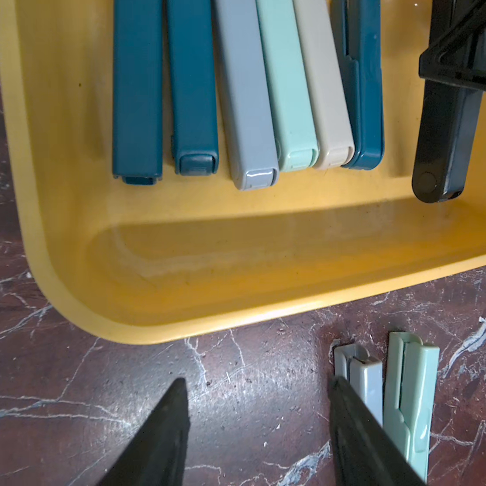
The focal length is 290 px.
(1) From the tips of the fingers, how far is it to the yellow tray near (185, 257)?
1. 7 cm
2. 12 cm
3. 43 cm
4. 23 cm
Solution: 2
